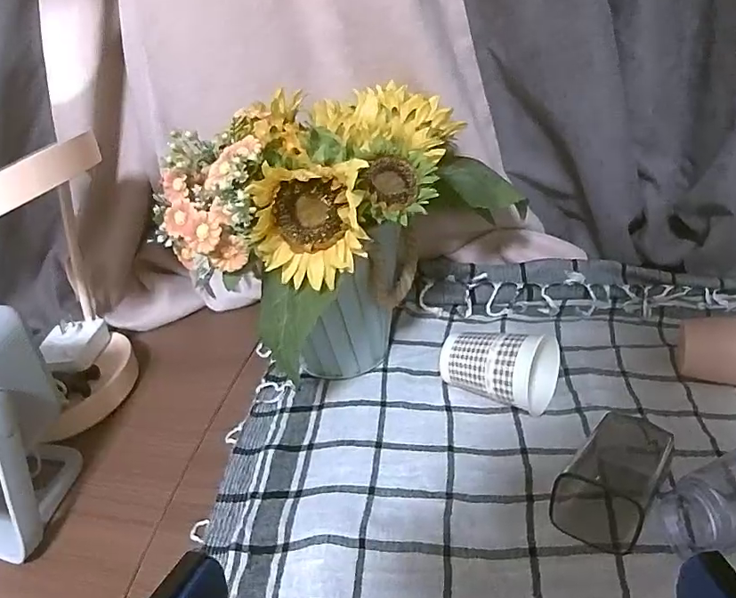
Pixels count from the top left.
> Is pixel (231, 210) set back farther from the camera than pixel (632, 115)? Answer yes or no.
No
> In the actual world, pixel (426, 240) is how far from pixel (192, 59)? Report lengths in centimeters. Answer in a sentence.
The segment joining pixel (426, 240) and pixel (192, 59) has a length of 33.9 cm.
> Find the distance between pixel (478, 50) and the camera. Report lengths in centimeters. Answer in a sentence.
From the lens, pixel (478, 50) is about 57.4 cm away.
> Pixel (599, 164) is how far from the camera? Report lengths in centimeters. Answer in a sentence.
Looking through the camera, pixel (599, 164) is about 53.7 cm away.
> How far is pixel (619, 323) to pixel (478, 50)? Report lengths in centimeters. Answer in a sentence.
As the crow flies, pixel (619, 323) to pixel (478, 50) is 35.2 cm.
> Check whether the distance from the camera to pixel (192, 59) is below 36 cm. Answer yes or no.
No
> Find the distance between pixel (619, 323) and the camera. Report lengths in centimeters. Answer in a sentence.
The photo places pixel (619, 323) at a depth of 56.5 cm.
